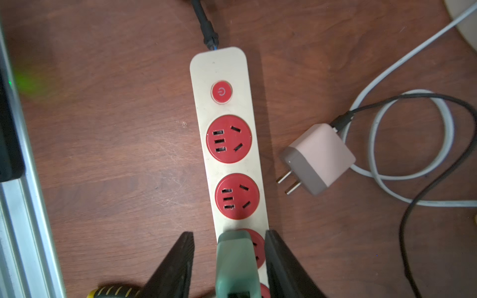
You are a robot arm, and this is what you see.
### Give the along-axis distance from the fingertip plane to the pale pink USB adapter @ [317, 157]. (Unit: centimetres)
5.0cm

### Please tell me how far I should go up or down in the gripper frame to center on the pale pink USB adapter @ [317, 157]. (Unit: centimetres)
Up by 2.3cm

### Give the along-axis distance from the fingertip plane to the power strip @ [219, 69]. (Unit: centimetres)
7.3cm

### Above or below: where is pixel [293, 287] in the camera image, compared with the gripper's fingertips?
Below

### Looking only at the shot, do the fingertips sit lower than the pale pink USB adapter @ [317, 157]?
Yep

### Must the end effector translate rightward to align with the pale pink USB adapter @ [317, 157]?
Yep

